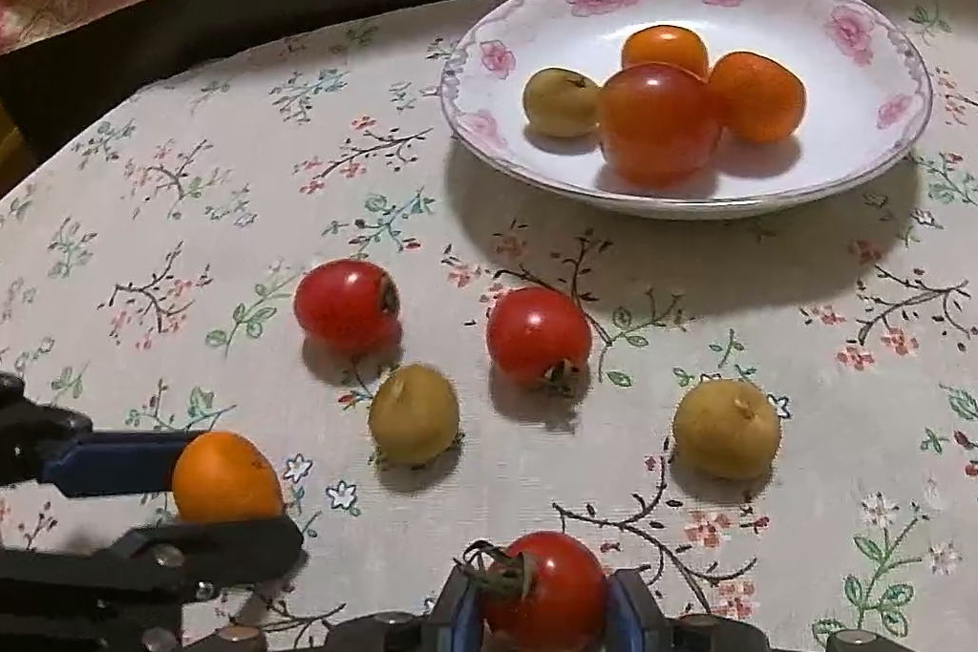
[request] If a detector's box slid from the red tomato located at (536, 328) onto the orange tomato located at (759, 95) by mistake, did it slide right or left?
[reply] Right.
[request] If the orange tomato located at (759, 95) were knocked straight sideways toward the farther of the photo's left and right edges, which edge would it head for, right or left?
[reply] Left.
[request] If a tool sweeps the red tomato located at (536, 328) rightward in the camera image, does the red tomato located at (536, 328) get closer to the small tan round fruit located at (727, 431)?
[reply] Yes.
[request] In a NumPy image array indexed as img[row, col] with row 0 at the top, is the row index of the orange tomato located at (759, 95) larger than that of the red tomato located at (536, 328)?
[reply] No.
